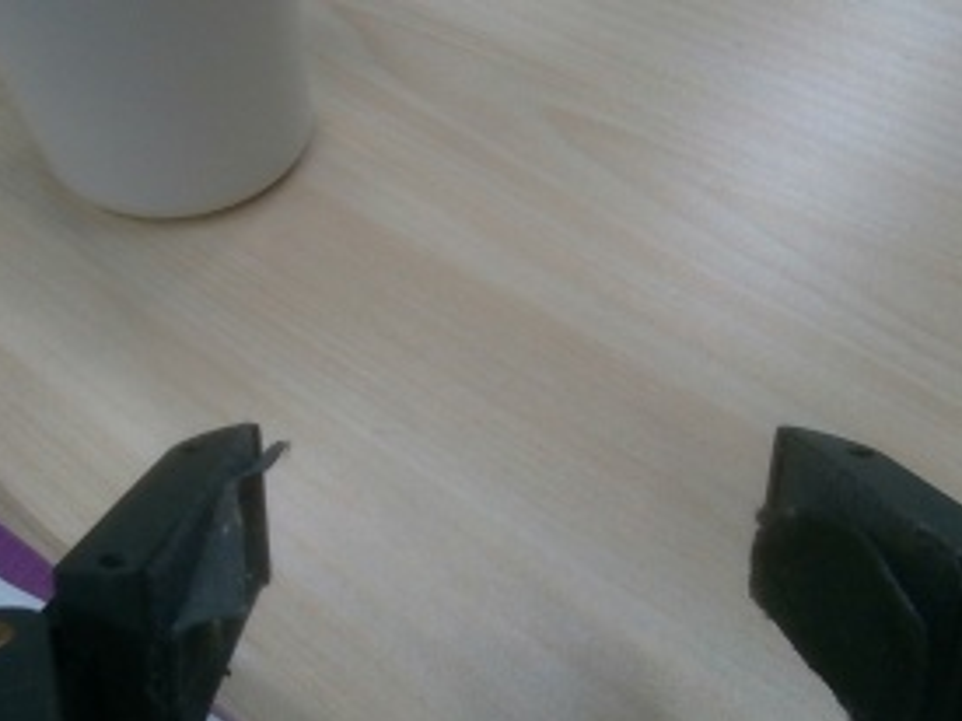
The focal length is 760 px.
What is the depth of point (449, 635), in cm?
13.8
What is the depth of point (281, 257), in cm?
18.7
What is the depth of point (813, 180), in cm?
20.4
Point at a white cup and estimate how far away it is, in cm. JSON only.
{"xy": [159, 82], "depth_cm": 16.0}
